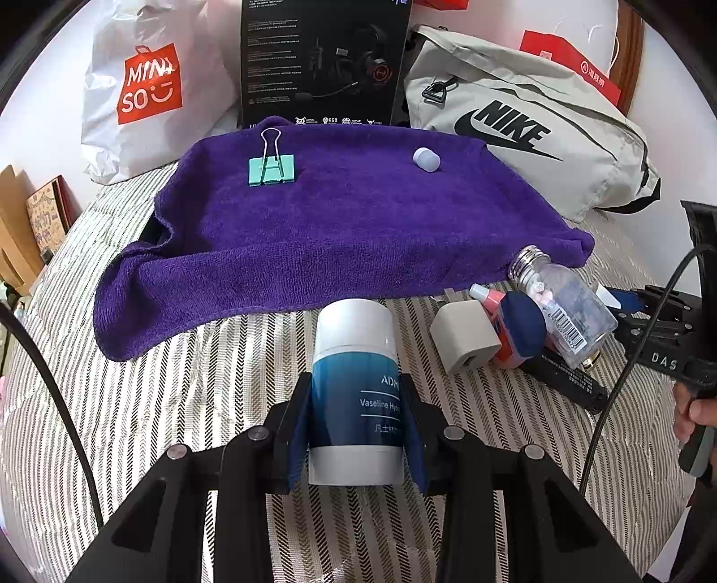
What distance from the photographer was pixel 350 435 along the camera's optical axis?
0.084 meters

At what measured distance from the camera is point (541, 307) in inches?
5.36

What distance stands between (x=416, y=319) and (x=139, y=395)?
16.3cm

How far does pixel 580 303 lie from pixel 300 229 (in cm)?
18.7

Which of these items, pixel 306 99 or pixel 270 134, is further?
pixel 306 99

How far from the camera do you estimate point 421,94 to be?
0.911 ft

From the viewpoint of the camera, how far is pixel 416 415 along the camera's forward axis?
0.276ft

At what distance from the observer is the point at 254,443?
6.9 centimetres

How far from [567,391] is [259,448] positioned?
0.167 metres

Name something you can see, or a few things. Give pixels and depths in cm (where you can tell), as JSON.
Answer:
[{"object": "blue-capped tube", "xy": [516, 328], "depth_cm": 12.0}, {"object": "purple towel", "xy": [350, 220], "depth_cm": 19.5}, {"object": "small pale cap", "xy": [426, 159], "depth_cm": 25.2}, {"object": "Miniso bag", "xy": [148, 85]}, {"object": "striped bed cover", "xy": [179, 381], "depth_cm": 11.9}, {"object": "black headset box", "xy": [323, 63]}]

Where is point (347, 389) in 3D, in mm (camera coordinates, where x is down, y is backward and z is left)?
(27, -92, 3)

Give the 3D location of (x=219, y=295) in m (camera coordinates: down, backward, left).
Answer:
(-0.008, -0.132, 0.071)

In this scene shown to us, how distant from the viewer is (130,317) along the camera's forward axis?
0.112 meters

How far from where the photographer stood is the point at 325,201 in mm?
207

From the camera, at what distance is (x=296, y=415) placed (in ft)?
0.274

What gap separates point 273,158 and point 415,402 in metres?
0.229

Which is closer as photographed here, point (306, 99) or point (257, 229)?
point (257, 229)
